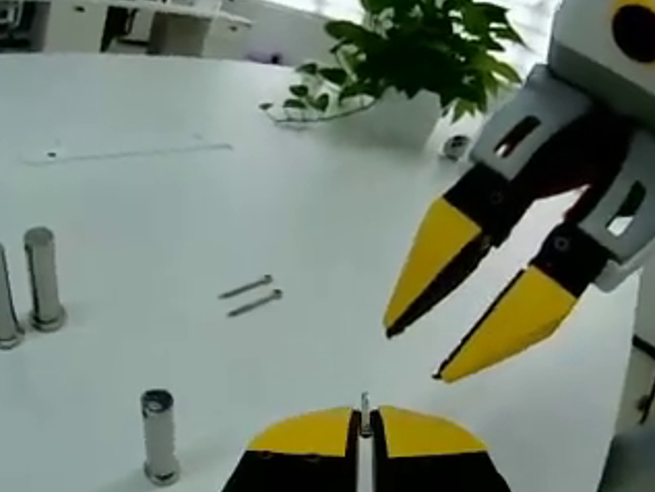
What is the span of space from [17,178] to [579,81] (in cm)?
47.0

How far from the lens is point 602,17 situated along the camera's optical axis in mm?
114

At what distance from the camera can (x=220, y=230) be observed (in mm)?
402

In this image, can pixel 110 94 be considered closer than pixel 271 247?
No

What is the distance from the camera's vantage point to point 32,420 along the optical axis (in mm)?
182

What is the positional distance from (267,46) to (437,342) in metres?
3.773

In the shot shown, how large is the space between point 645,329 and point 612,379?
2.180 metres

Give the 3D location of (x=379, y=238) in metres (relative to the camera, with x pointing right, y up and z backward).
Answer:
(0.057, 0.008, -0.482)

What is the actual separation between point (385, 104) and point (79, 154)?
60.5 centimetres

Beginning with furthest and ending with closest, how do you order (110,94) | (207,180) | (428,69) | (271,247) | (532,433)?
1. (428,69)
2. (110,94)
3. (207,180)
4. (271,247)
5. (532,433)

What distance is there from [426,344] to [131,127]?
0.479 meters

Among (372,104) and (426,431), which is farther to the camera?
(372,104)

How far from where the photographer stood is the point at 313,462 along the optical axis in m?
0.083

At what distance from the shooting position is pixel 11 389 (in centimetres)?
19.1

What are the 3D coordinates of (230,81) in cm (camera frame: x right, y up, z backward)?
(-22.9, 37.6, -94.6)

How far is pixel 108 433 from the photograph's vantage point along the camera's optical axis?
0.646 feet

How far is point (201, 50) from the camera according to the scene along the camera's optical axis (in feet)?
9.833

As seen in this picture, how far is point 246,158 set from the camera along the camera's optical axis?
0.572 metres

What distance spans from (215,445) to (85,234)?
217 millimetres

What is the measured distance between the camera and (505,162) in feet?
0.488

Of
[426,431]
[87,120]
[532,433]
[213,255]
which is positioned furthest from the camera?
[87,120]

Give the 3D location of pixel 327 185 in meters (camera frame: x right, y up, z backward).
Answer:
(0.000, 0.080, -0.574)

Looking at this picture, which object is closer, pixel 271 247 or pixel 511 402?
pixel 511 402
